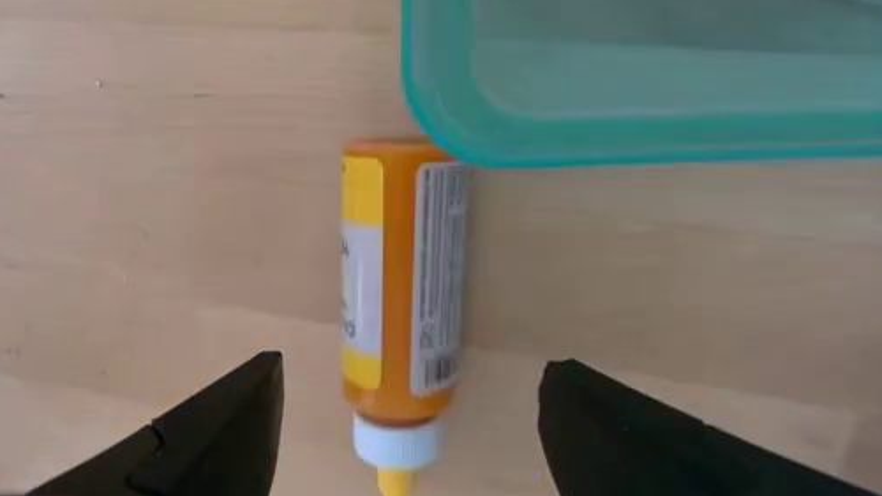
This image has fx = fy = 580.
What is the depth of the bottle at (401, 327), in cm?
16.4
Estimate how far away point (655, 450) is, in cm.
6.9
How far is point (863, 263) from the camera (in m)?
0.144
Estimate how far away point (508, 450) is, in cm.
18.5
